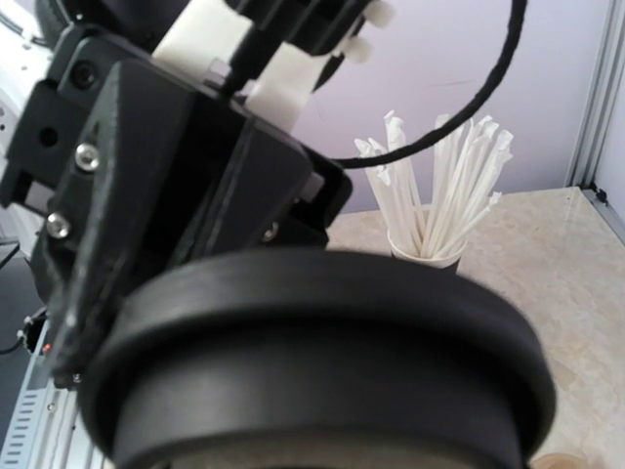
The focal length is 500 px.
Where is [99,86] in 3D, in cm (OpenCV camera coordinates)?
(-5.7, -4.0, 12.7)

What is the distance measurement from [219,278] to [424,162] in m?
0.745

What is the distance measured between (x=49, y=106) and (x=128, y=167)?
5.9 centimetres

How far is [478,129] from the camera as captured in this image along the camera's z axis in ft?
1.675

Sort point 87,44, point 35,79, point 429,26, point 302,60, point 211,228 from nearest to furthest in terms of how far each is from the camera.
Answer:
point 211,228 → point 87,44 → point 302,60 → point 35,79 → point 429,26

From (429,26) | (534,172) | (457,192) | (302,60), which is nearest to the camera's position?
(302,60)

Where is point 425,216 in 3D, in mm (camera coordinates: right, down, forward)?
(133, -21, 555)

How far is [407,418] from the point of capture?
5.6 centimetres

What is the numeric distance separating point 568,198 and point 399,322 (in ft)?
2.612

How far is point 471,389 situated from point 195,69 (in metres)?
0.122

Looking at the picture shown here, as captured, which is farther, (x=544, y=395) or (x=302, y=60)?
(x=302, y=60)

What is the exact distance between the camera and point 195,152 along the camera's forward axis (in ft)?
0.440

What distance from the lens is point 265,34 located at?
13.2cm

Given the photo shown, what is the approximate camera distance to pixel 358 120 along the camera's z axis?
71.2cm

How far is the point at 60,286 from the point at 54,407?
0.536 metres

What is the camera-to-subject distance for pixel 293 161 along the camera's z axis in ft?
0.427

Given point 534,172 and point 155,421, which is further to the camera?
point 534,172

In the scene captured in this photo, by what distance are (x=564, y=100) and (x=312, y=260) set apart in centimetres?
80.4

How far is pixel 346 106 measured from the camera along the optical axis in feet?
2.279

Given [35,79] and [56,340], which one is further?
[35,79]

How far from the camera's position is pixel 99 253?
0.264 ft

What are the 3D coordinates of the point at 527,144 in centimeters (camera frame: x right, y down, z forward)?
(36.0, -14.8, 76.9)

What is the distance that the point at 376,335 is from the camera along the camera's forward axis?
6.1 centimetres
